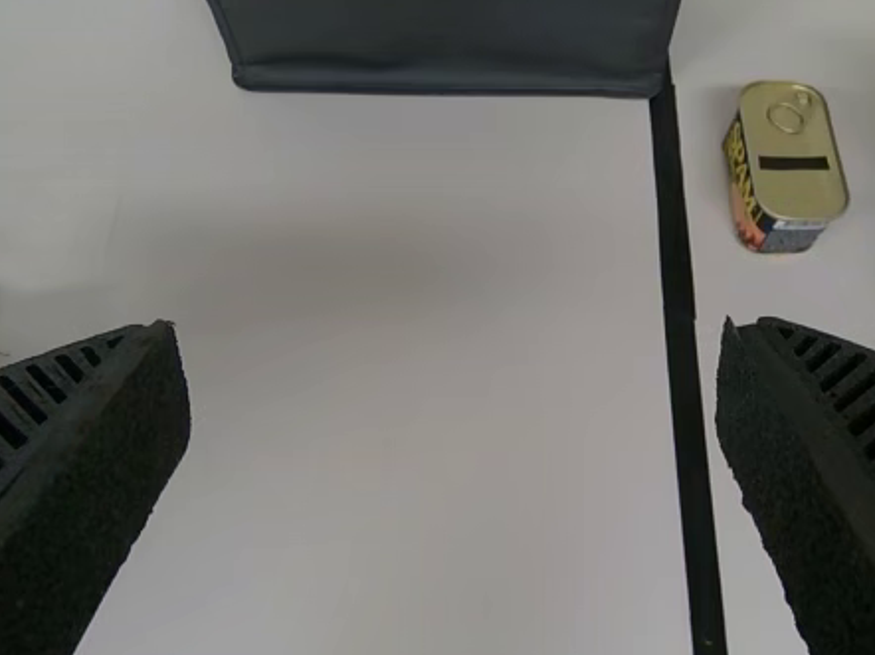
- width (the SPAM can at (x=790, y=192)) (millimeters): 64
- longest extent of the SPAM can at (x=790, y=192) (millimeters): 107
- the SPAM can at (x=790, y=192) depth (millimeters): 455
